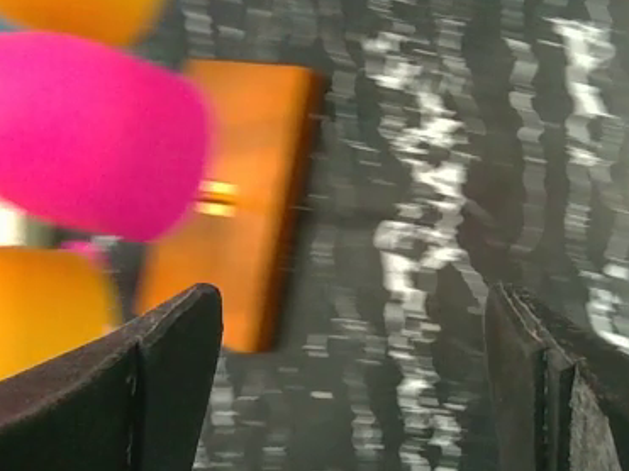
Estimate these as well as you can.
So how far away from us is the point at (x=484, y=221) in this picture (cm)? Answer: Depth: 40.6 cm.
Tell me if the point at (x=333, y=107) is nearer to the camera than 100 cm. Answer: yep
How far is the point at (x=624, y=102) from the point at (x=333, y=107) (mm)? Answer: roughly 205 mm
